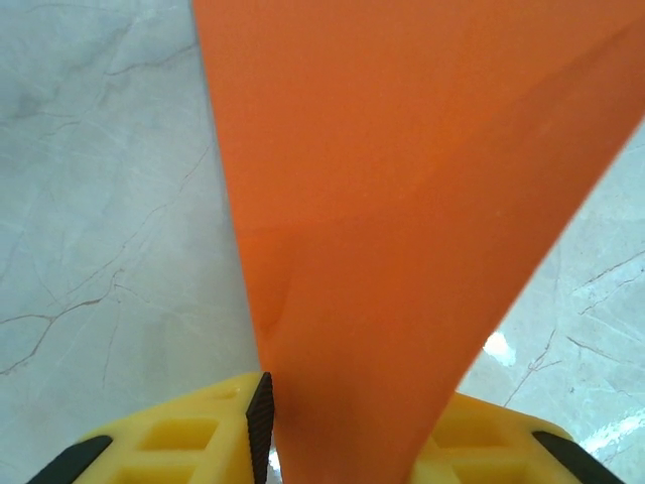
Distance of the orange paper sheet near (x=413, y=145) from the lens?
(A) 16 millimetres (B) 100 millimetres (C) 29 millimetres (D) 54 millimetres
(B)
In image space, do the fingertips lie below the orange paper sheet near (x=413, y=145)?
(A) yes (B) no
(A)
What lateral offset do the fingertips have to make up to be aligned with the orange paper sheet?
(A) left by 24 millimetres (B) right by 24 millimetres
(B)
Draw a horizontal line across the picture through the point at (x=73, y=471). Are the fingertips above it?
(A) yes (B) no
(A)
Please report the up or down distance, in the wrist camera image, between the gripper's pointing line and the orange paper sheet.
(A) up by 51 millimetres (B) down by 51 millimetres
(A)
